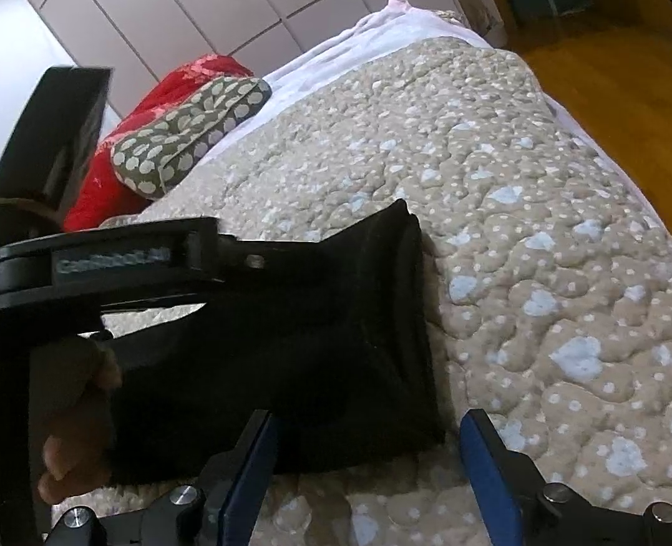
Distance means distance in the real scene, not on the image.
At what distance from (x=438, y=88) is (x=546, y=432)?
13.05 inches

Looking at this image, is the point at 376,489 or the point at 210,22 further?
the point at 210,22

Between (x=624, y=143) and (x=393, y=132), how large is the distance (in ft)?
3.91

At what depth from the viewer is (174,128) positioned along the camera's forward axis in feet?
2.77

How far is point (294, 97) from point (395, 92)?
1.536 feet

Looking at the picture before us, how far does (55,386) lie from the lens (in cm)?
11.2

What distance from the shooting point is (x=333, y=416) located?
0.421ft

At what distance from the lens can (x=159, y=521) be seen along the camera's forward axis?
0.06 metres

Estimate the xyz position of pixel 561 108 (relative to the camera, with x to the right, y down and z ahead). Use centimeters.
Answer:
(23.2, -18.4, 33.2)

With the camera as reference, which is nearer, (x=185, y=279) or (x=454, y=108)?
(x=185, y=279)

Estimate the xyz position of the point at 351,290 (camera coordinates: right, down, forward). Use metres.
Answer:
(0.006, 0.007, 0.151)

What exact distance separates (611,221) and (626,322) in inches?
2.45

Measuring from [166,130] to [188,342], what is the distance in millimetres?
806

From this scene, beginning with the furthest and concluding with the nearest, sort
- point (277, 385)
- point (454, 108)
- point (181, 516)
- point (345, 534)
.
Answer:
point (454, 108) → point (277, 385) → point (345, 534) → point (181, 516)

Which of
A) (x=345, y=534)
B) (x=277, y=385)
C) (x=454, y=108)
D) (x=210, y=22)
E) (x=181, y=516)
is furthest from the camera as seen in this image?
(x=210, y=22)

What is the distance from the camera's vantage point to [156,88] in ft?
3.98

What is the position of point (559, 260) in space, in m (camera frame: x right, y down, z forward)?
(0.091, -0.007, 0.139)

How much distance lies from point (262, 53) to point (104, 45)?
3.663 feet

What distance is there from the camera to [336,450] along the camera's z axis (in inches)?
4.82

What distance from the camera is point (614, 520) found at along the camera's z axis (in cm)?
5.5

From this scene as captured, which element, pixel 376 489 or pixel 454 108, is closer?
pixel 376 489

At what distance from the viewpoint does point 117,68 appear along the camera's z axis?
1.99 m

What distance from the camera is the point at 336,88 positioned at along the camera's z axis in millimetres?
509
